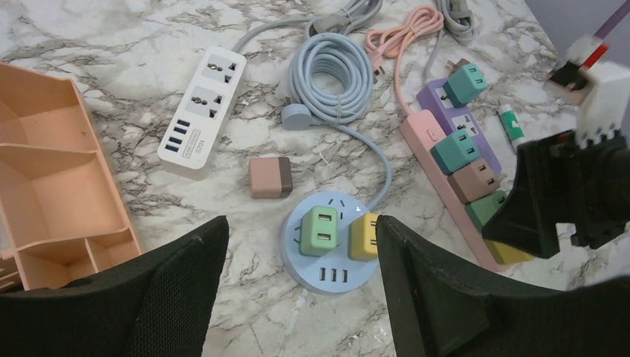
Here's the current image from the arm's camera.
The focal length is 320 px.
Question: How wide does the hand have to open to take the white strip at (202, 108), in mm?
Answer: 52 millimeters

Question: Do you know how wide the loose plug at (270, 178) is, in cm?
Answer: 4.5 centimeters

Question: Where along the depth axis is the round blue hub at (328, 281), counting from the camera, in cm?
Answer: 32.2 centimeters

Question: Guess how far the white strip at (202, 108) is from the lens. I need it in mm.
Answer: 348 millimeters

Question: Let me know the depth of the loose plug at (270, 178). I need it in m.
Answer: 0.346 meters

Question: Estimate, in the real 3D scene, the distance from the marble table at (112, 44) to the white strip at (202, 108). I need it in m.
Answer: 0.146 meters

